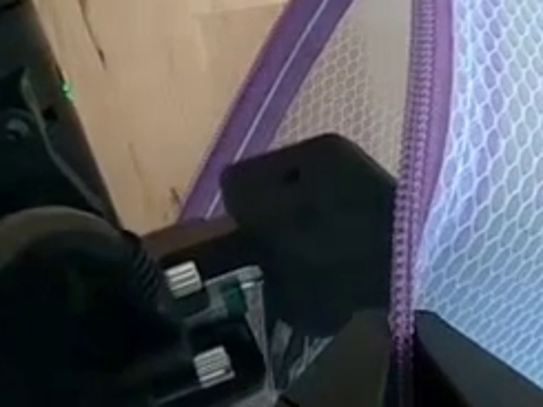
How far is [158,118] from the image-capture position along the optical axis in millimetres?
239

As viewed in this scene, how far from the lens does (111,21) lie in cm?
24.0

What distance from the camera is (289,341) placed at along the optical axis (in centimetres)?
14.7

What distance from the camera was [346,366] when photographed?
81mm

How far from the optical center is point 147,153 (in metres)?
0.239

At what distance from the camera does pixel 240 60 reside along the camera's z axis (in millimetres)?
238

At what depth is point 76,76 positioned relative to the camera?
24.0cm

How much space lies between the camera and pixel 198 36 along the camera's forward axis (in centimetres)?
23.9
